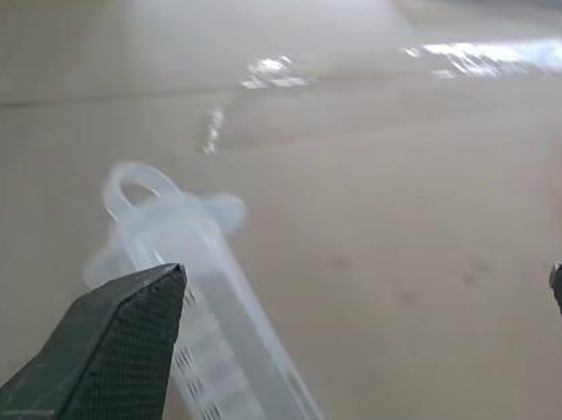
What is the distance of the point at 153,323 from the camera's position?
85 mm

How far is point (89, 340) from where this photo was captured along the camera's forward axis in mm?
68

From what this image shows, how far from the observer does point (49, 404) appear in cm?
5.9

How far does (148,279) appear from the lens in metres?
0.089

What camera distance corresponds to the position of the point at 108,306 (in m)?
0.075

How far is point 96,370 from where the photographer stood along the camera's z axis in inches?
2.54

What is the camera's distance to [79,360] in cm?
6.4
